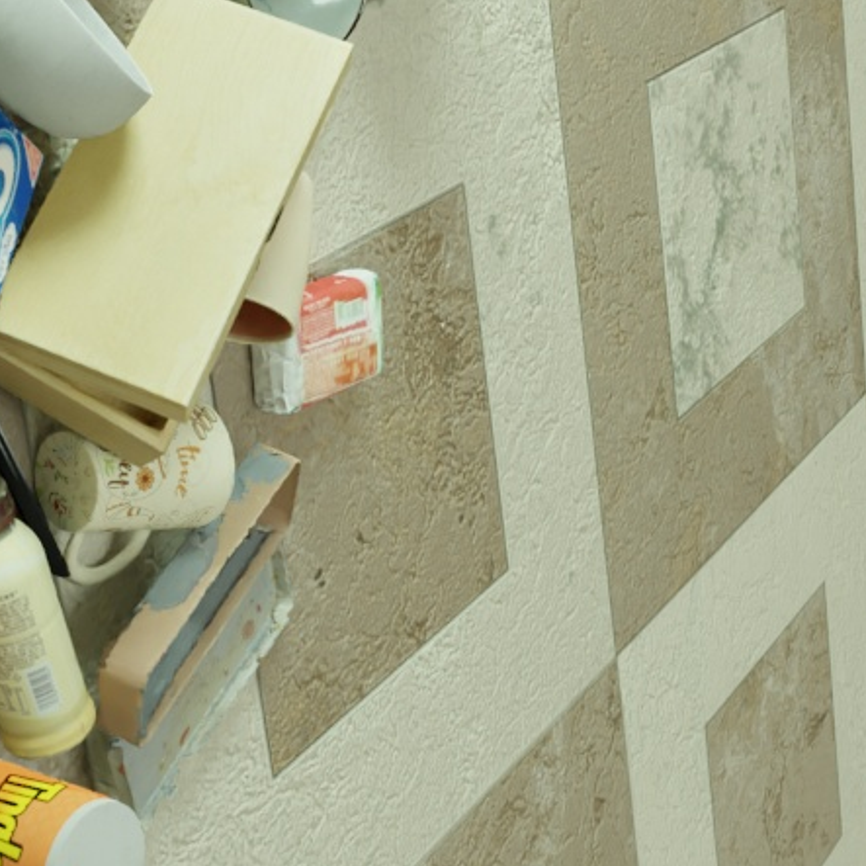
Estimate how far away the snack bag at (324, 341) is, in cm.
123.0
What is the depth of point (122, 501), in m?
1.024
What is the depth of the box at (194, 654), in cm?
112.2
